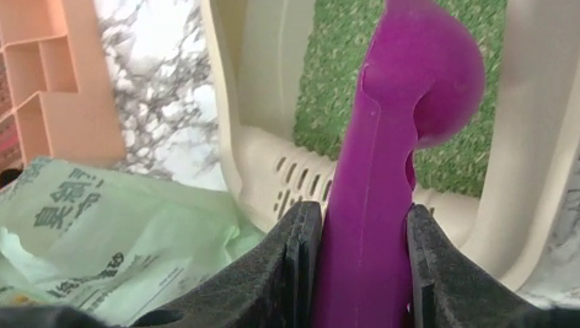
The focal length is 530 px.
lens-to-spot at (425, 247) distance:
10 centimeters
camera depth of the spot at (105, 284):
40 centimeters
d_depth(the spot at (89, 301), the spot at (525, 235)):
12 centimeters
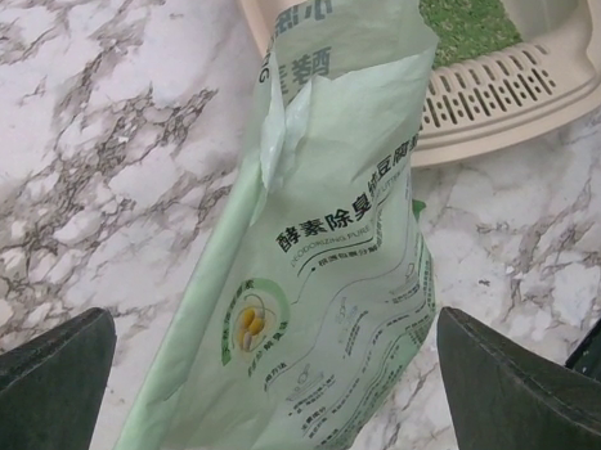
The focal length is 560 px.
lens-to-spot at (442, 428) distance:
43 centimeters
camera depth of the spot at (220, 81):
50 centimeters
d_depth(the spot at (487, 64), the spot at (313, 41)):
14 centimeters
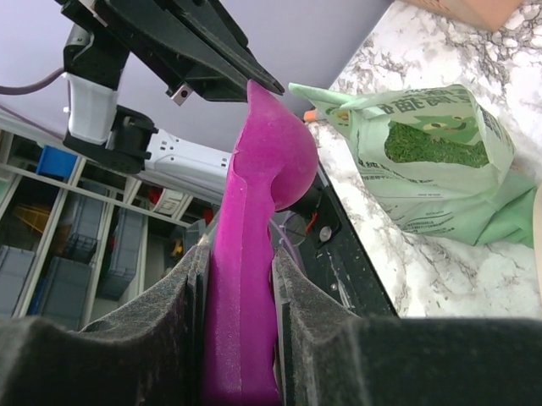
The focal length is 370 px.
lens-to-spot at (325, 50) distance:
83 centimeters
camera depth of the spot at (290, 279):
10 centimeters
d_depth(the spot at (101, 232), the spot at (423, 68)):
189 centimeters
